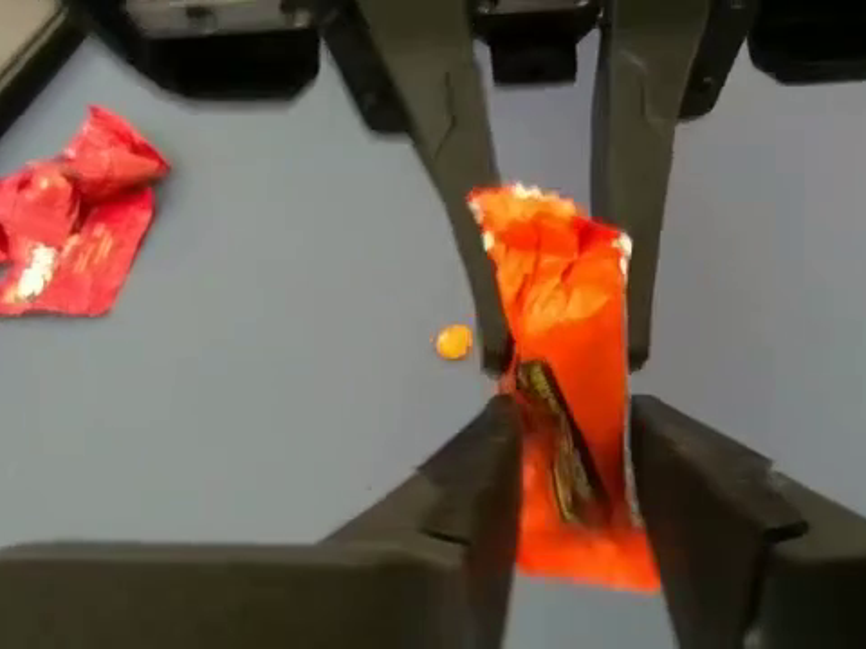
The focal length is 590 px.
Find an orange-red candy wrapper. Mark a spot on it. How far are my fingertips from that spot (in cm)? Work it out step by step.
Where the fingertips would meet: at (575, 433), depth ~ 11.0 cm
Orange-red candy wrapper: at (558, 253), depth ~ 9.6 cm
Ahead = object depth - fingertip depth = 9.6 - 11.0 = -1.4 cm
Right of the fingertips ~ -0.4 cm
Down from the fingertips ~ -3.2 cm
Total distance = sqrt(ahead**2 + right**2 + down**2) = sqrt((-1.4)**2 + (-0.4)**2 + (-3.2)**2) = 3.5 cm
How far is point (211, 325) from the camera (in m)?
0.286
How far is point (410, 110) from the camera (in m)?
0.102
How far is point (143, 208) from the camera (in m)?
0.331
